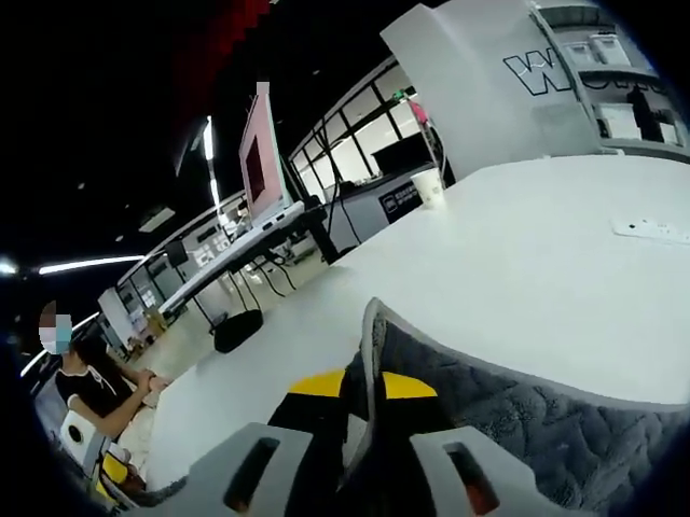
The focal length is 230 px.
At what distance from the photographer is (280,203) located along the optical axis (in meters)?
0.324

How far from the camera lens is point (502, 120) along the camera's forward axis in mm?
1496

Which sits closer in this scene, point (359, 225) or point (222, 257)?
point (222, 257)

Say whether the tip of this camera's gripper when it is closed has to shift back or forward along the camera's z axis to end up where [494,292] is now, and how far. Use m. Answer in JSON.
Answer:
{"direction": "forward", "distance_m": 0.045}

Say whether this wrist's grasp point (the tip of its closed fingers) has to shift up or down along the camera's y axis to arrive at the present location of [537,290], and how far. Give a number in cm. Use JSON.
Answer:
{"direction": "up", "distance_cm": 3.9}

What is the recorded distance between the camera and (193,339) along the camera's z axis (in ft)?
9.265

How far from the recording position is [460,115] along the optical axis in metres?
1.739

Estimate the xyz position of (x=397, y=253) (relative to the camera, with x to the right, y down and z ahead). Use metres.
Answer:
(0.059, -0.026, 0.351)

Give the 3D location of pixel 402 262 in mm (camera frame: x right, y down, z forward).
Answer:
(60, -11, 315)

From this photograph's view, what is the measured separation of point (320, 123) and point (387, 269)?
5.027 meters

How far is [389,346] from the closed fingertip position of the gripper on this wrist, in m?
0.035

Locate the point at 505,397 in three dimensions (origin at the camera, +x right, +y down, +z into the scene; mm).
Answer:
(78, 68, 89)

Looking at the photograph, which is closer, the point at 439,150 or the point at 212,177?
the point at 439,150

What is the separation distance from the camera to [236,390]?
0.202m

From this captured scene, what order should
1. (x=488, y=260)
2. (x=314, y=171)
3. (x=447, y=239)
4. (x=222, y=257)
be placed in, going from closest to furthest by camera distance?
(x=488, y=260), (x=222, y=257), (x=447, y=239), (x=314, y=171)

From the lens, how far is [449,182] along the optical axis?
2.297 metres

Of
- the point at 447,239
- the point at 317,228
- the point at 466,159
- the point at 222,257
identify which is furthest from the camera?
the point at 466,159

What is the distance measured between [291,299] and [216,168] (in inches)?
182.71

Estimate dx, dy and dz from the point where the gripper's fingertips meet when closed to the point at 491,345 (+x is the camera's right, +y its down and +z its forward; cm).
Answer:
(7.8, -0.4, 0.3)

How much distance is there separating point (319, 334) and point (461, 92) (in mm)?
2500

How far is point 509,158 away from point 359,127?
9.415ft

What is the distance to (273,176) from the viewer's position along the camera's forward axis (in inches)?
12.69

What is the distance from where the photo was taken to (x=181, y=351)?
2.622 metres

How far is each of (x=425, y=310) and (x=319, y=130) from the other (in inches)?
204.89

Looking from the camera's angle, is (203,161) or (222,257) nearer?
(222,257)

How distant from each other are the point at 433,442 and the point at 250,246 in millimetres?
308

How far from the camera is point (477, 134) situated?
175.0 centimetres
